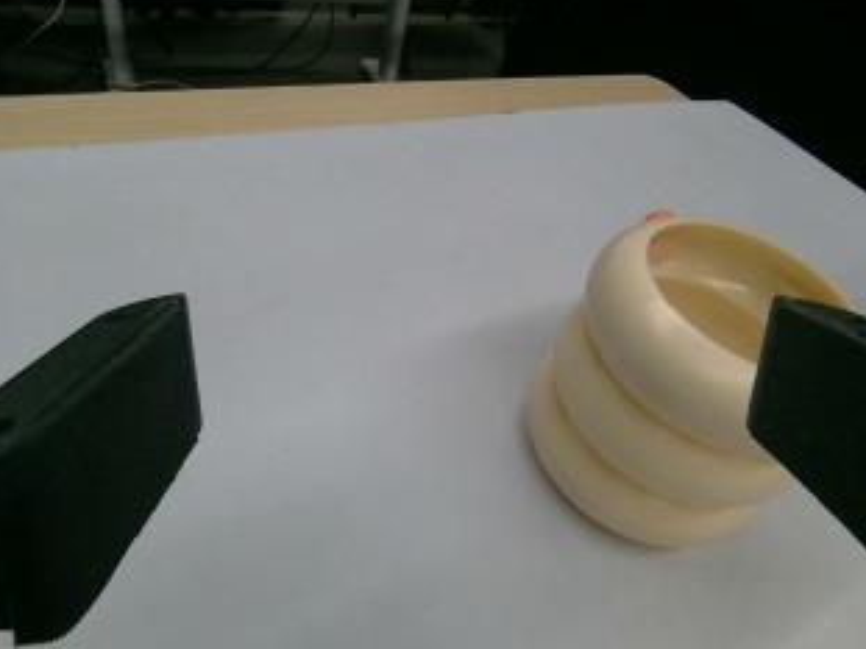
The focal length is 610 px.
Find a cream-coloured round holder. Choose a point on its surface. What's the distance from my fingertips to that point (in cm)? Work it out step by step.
Where the fingertips would meet: at (489, 349), depth ≈ 11.2 cm
Cream-coloured round holder: at (650, 452), depth ≈ 20.3 cm
Forward = object depth − fingertip depth = 20.3 − 11.2 = 9.1 cm
Right of the fingertips ≈ 6.3 cm
Down from the fingertips ≈ 4.0 cm
Total distance = √(forward² + right² + down²) = √(9.1² + 6.3² + 4.0²) = 11.8 cm
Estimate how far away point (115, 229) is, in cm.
30.4
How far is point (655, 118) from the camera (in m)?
0.55
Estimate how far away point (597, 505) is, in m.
0.23
